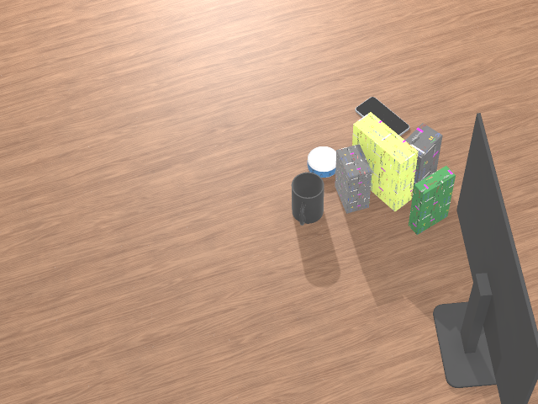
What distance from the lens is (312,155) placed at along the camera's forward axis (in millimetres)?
2765

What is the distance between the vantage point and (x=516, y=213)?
2.682 metres

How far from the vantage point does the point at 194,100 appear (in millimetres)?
2933

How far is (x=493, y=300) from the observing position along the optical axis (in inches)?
87.73

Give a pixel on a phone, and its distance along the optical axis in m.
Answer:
(382, 114), 2.873 m

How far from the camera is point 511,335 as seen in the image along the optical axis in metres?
2.094

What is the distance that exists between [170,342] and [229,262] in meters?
0.264

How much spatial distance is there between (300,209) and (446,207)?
37.5cm

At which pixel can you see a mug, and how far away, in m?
[308, 189], 2.694 m

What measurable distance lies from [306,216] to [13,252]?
753 millimetres

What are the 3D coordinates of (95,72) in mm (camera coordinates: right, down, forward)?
(-502, -373, 3004)

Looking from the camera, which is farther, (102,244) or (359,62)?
(359,62)

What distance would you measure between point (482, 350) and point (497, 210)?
1.524 feet

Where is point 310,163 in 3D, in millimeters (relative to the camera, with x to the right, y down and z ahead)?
(110, -101, 2750)

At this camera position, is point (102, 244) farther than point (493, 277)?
Yes

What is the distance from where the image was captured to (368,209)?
2.702 meters

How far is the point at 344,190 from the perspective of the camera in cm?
265.1

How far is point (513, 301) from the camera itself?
81.03 inches
